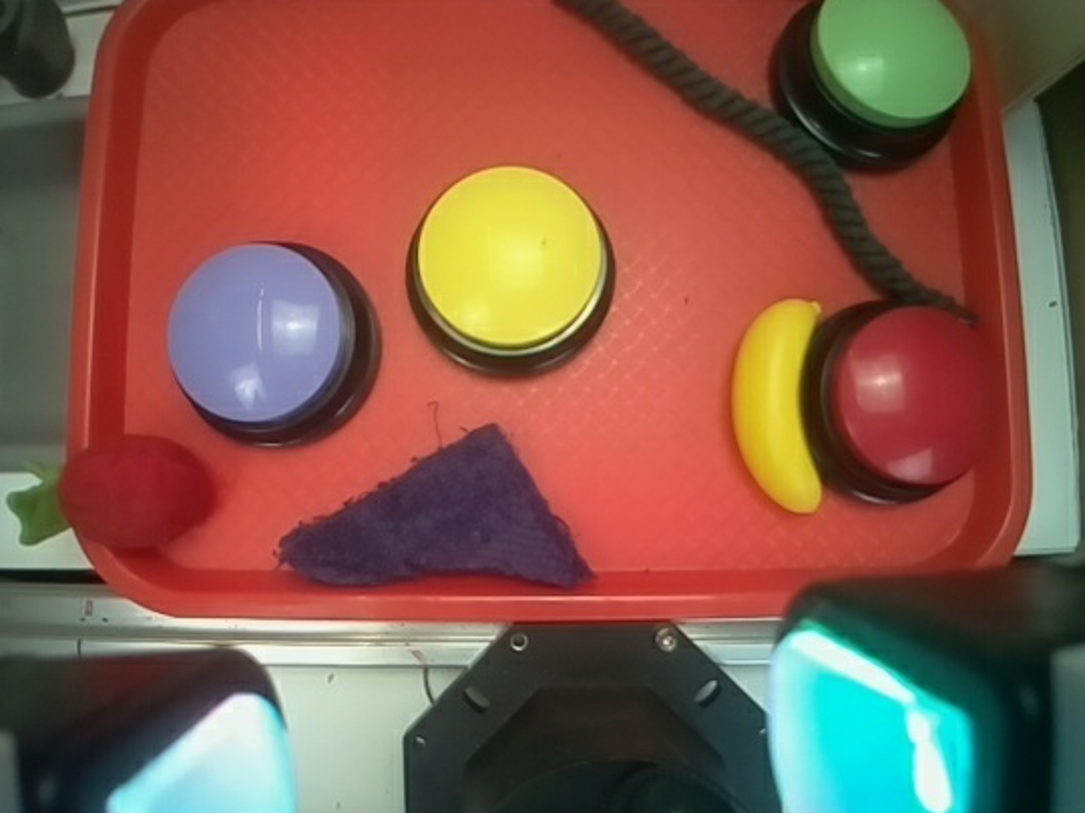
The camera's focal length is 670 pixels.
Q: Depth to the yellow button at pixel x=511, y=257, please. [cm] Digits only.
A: 25.1
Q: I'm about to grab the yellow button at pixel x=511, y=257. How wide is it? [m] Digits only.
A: 0.071
